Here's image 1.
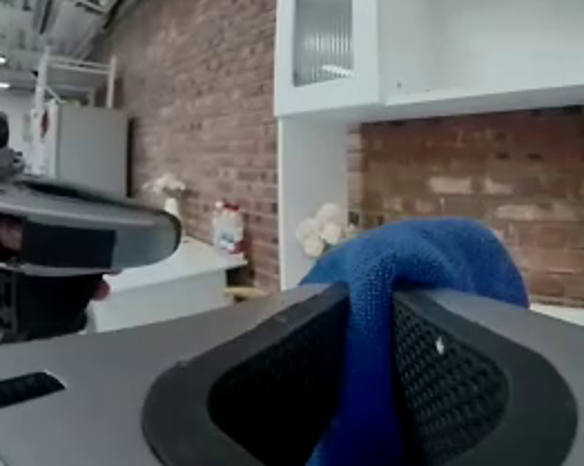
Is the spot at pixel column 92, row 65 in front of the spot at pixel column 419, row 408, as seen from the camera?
nope
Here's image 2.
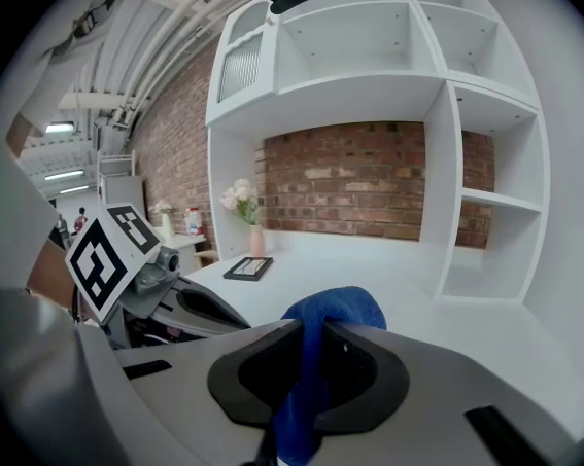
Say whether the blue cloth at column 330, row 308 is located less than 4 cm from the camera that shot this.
nope
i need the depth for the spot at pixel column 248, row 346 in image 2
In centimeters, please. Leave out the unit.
6
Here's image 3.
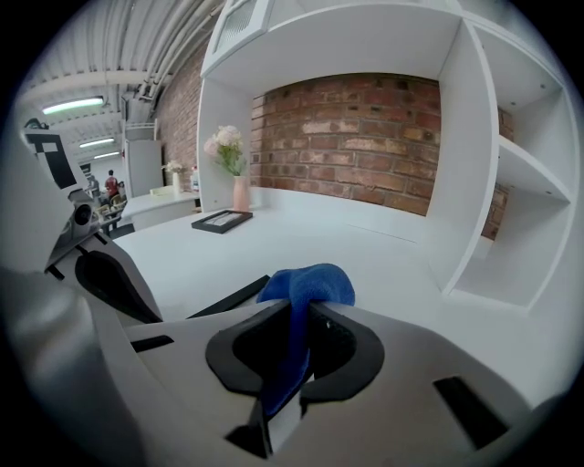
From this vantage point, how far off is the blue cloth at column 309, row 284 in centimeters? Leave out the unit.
10
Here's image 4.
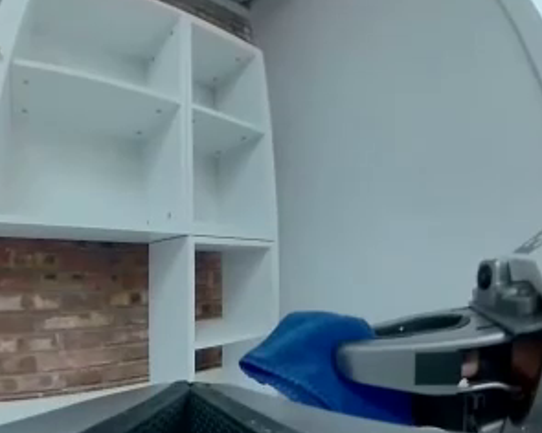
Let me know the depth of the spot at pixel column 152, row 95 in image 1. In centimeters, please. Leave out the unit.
219
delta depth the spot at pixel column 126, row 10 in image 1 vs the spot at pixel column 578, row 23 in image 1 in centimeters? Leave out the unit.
234
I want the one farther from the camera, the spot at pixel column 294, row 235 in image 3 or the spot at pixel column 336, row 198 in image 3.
spot at pixel column 336, row 198 in image 3
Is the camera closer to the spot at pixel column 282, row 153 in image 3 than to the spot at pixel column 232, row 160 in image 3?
nope
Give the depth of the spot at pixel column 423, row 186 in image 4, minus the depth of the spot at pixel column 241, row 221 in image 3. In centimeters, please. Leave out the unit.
49
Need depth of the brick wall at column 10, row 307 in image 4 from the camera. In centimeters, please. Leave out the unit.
47
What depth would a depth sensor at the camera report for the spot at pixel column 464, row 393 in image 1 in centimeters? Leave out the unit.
8
